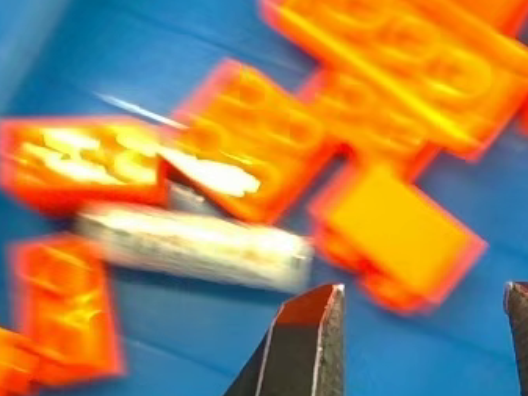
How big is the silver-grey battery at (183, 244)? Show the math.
Actual size ≈ 5.5 cm
Edges: (77, 228), (311, 264)
Apparent size = √((311 - 77)² + (264 - 228)²) = 237 px
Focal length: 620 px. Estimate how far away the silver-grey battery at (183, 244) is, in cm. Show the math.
Depth = focal length · actual size / apparent size = 620 · 5.5 / 237 = 14.4 cm
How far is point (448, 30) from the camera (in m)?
0.157
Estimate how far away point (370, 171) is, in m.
0.145
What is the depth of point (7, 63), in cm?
15.7
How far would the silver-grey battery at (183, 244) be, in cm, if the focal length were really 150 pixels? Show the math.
Depth = focal length · actual size / apparent size = 150 · 5.5 / 237 = 3.5 cm
